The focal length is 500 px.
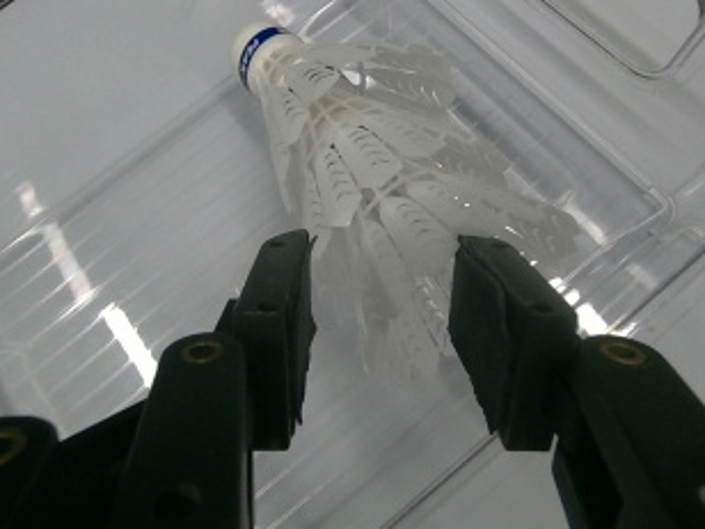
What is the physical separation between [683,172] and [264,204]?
14.9cm

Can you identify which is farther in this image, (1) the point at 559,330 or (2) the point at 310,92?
(2) the point at 310,92

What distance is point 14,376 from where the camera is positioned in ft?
0.587

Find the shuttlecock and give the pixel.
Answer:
(374,182)

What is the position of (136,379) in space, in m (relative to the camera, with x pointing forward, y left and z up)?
(0.174, 0.076, -0.040)

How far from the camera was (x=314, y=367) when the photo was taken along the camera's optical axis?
0.552 feet

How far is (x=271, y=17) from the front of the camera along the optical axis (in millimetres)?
212

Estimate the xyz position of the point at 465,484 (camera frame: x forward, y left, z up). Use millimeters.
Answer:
(155, -35, -68)

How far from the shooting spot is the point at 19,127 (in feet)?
0.688

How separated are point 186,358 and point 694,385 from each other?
0.518 ft

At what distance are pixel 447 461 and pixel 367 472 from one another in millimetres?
26

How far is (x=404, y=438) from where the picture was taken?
0.160 m

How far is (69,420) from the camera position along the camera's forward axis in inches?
6.78

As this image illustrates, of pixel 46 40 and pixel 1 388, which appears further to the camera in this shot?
pixel 46 40

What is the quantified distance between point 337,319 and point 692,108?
0.149m

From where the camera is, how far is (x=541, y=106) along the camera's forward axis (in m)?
0.187

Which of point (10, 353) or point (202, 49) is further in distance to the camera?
point (202, 49)

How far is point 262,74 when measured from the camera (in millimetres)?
163
